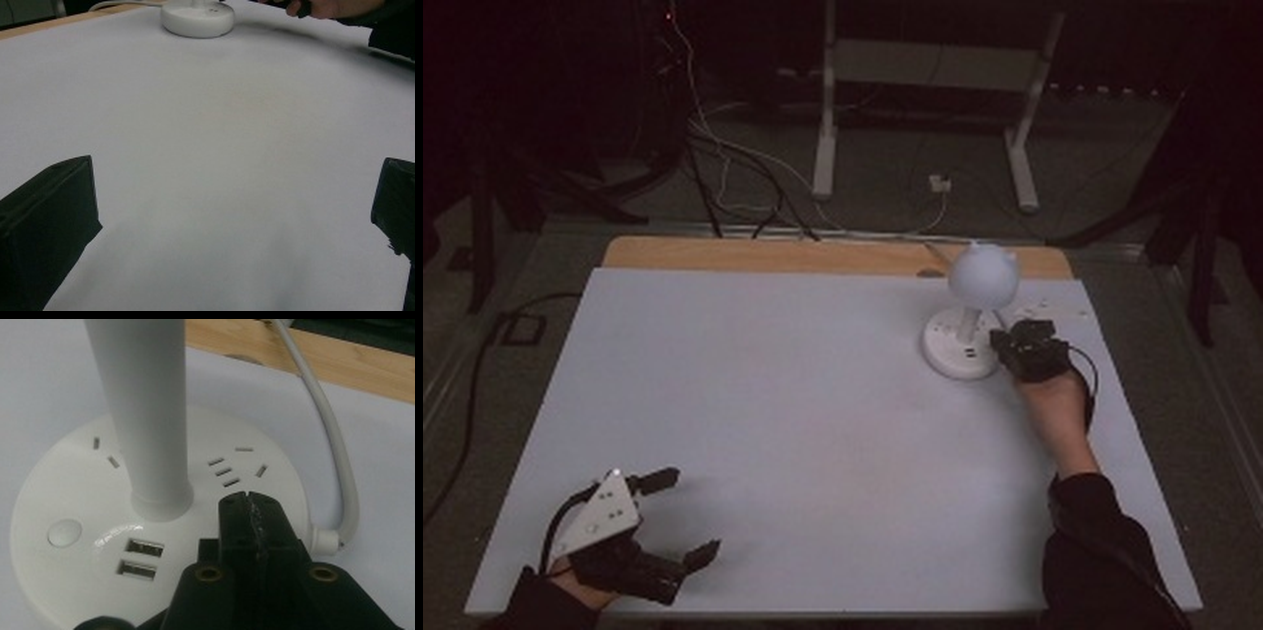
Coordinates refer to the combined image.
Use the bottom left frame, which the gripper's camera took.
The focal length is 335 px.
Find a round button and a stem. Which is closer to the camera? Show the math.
Round button: at (63, 532), depth: about 12.3 cm
Stem: at (142, 412), depth: about 8.8 cm
Comparison: 8.8 < 12.3
Closer to the camera: stem
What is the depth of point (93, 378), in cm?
22.2
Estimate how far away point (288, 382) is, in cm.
23.0
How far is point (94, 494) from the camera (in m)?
0.133
